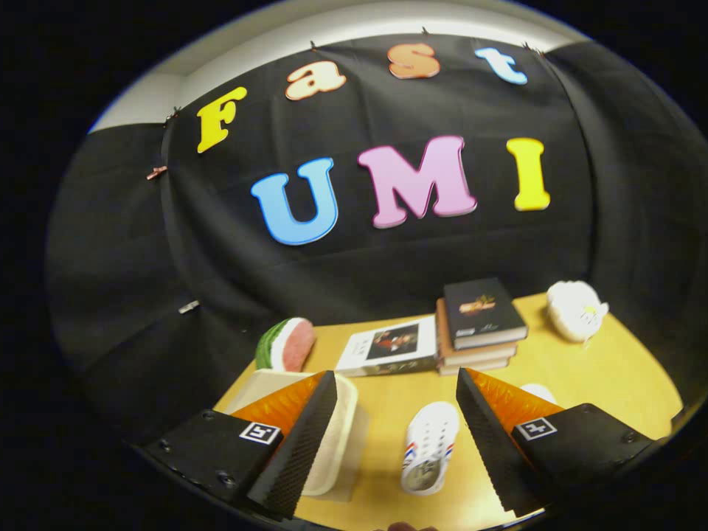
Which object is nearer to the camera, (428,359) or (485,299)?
(428,359)

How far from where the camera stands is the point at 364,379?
556mm

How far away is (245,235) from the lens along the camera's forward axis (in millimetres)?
920

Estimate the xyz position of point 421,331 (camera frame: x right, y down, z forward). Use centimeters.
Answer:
(17.2, 19.8, 59.2)

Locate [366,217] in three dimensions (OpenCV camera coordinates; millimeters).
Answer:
(40, -188, 809)

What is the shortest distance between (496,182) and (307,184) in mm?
653

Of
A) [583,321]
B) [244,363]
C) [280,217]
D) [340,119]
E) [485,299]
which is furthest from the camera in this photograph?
[244,363]

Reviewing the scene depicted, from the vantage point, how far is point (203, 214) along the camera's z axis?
0.908m

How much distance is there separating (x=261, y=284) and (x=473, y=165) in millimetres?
962

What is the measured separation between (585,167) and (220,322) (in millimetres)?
1819

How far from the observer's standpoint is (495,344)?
0.422 meters

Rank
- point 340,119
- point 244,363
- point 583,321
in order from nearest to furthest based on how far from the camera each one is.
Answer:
1. point 583,321
2. point 340,119
3. point 244,363

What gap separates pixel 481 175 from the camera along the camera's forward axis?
2.239ft

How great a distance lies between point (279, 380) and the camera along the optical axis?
40.0 centimetres

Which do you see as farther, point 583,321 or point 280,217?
point 280,217

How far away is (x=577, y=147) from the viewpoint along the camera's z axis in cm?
53.1

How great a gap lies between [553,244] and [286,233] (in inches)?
40.90

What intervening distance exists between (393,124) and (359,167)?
0.679 ft

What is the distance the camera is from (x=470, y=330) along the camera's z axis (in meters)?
0.453

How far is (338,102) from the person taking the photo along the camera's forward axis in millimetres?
659

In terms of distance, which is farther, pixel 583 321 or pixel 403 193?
pixel 403 193

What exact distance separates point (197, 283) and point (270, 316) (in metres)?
0.415

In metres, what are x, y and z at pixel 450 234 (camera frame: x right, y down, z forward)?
(0.329, -0.124, 0.778)
